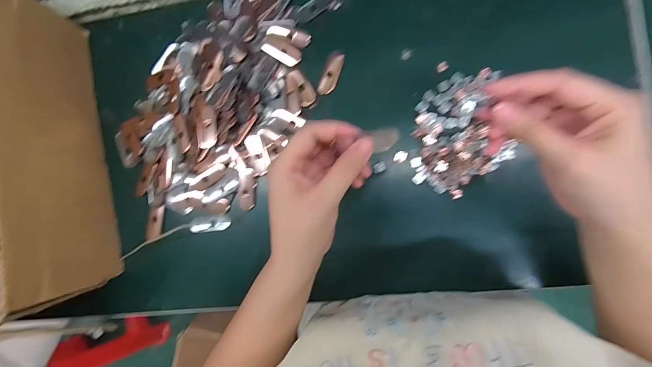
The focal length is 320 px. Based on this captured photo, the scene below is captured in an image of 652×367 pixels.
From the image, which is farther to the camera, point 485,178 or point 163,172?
point 163,172

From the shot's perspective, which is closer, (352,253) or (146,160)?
(352,253)

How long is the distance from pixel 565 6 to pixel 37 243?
604 mm

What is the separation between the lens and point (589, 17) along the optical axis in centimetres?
34.6

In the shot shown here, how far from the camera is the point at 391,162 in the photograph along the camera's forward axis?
36.9 centimetres

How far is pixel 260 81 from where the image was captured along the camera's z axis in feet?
1.28

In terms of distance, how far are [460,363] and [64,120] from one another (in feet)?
1.51

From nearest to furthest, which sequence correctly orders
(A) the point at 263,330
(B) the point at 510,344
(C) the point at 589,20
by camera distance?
(B) the point at 510,344
(A) the point at 263,330
(C) the point at 589,20

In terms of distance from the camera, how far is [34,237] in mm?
315

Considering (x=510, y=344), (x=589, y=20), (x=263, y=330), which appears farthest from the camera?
(x=589, y=20)

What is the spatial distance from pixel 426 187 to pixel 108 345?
1.09 m

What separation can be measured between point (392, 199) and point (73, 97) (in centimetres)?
40.0

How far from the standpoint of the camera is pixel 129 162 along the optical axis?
0.41 metres

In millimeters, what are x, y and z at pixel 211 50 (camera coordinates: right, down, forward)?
(-141, -164, 394)

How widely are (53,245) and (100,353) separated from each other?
33.41 inches

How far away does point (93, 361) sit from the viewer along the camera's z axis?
3.063 feet

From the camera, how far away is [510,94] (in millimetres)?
210

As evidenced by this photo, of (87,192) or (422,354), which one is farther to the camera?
(87,192)

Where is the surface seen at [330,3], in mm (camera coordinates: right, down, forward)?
(5, -217, 385)

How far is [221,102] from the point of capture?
38.8cm

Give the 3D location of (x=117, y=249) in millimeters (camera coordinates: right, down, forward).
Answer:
(-270, 85, 414)

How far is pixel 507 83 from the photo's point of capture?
0.21 metres

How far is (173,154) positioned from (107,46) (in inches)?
6.87
